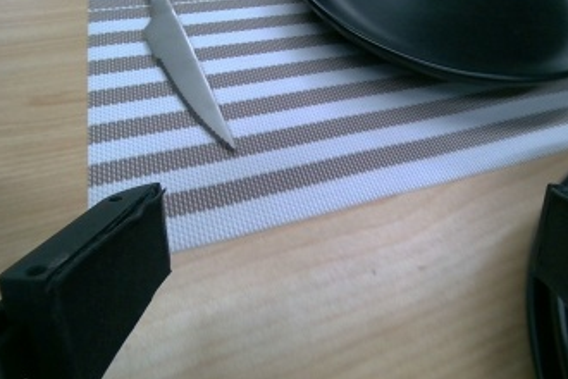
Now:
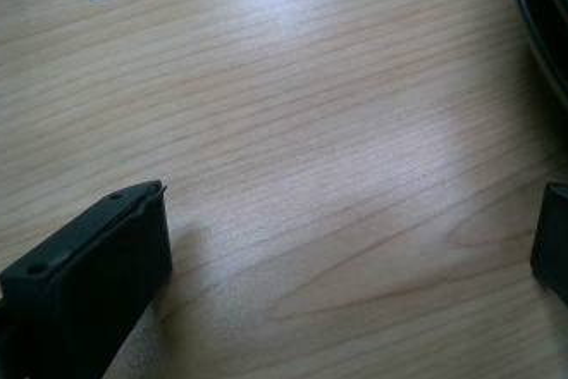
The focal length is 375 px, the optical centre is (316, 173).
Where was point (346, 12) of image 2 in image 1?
[358, 309]
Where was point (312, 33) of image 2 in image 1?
[323, 338]
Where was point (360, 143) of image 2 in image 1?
out of view
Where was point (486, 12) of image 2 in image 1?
[493, 314]
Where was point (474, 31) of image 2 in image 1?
[483, 341]
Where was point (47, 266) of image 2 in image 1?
on the gripper
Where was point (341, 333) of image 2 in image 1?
out of view
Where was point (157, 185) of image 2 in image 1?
on the gripper
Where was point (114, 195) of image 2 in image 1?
on the gripper
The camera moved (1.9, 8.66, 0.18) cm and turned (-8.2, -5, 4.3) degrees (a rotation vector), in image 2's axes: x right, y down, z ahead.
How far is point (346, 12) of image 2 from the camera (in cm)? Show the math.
Same point in image 1: (358, 309)
Lens distortion: small
With the camera's turn undone = (358, 309) rotated by (8.2, 5, -4.3) degrees = (397, 248)
Parallax in y = 248 − 12 = 236 px
Pixels from centre = 248 − 173 = 75 px
Depth = (focal length × move down − pixels from centre × move ahead) ÷ parallax = (375 × 8.66 − 75 × 0.18) ÷ 236 = (3247.5 − 13.5) ÷ 236 = 3234 ÷ 236 = 13.7 cm
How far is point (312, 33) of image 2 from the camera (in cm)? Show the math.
Same point in image 1: (323, 338)
Lens distortion: small
With the camera's turn undone = (323, 338) rotated by (8.2, 5, -4.3) degrees = (365, 276)
Parallax in y = 276 − 33 = 243 px
Pixels from centre = 276 − 173 = 103 px
Depth = (focal length × move down − pixels from centre × move ahead) ÷ parallax = (375 × 8.66 − 103 × 0.18) ÷ 243 = (3247.5 − 18.54) ÷ 243 = 3228.96 ÷ 243 = 13.3 cm
